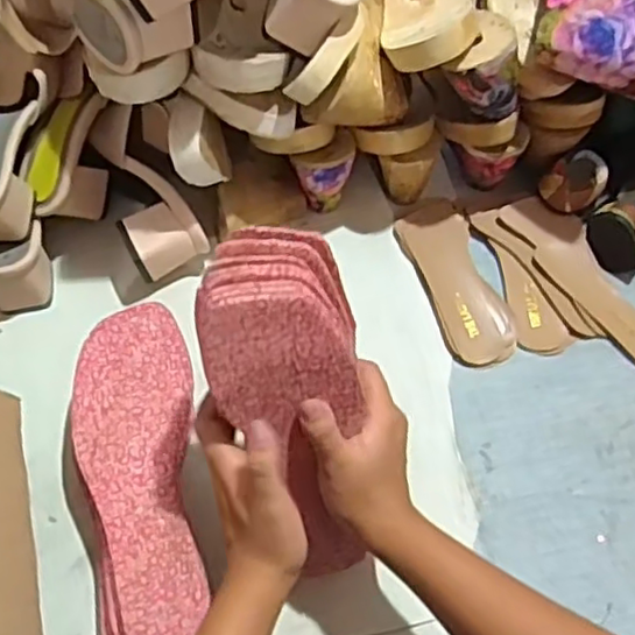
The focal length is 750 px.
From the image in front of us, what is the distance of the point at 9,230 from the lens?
24.31 inches

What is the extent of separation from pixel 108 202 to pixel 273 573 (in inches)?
15.65

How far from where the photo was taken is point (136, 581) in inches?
19.83

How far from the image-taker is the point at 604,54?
56.7 cm

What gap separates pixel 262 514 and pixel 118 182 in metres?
0.38

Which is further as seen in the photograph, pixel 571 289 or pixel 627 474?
pixel 571 289

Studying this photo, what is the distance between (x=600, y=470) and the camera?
2.056ft

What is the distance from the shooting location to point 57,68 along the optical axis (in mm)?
642

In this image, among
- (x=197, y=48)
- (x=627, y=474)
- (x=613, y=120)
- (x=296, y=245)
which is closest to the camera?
(x=296, y=245)

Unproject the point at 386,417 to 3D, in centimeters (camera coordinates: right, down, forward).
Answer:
(4.5, 6.4, 48.9)

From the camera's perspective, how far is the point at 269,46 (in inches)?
22.46

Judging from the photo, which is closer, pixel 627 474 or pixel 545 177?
pixel 627 474

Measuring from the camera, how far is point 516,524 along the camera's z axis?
603 mm

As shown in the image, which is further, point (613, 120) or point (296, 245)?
point (613, 120)

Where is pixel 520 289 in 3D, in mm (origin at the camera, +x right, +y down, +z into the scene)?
(191, -27, 704)

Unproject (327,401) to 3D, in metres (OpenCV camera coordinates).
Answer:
(0.007, 0.050, 0.458)

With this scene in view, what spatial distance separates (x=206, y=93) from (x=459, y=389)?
32.1 cm

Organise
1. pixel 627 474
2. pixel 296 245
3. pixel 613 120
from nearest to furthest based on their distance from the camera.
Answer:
pixel 296 245, pixel 627 474, pixel 613 120

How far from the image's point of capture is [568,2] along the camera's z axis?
58.9cm

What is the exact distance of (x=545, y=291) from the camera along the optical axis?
0.70 m

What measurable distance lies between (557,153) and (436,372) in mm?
247

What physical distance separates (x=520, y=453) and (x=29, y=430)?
1.321 ft

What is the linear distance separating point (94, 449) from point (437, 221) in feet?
1.23
